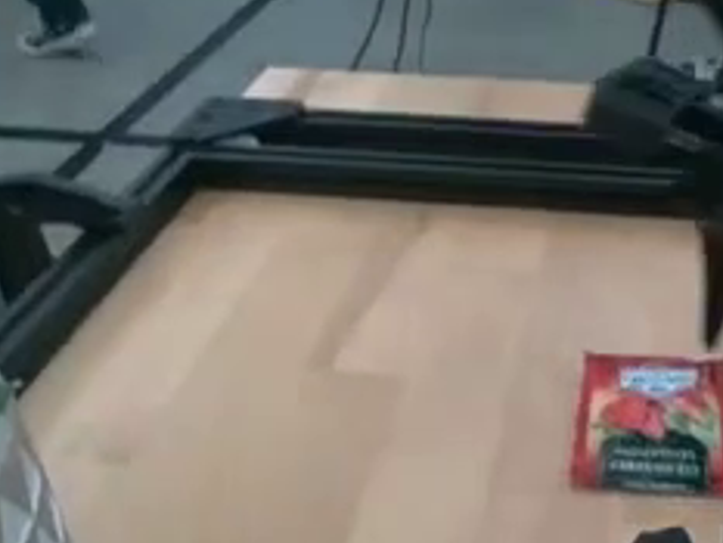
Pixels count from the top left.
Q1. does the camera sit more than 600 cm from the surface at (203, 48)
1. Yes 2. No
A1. 2

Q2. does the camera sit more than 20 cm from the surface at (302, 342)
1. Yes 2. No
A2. 1

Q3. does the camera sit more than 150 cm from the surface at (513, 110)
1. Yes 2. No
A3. 2

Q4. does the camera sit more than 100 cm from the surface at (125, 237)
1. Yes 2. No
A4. 2

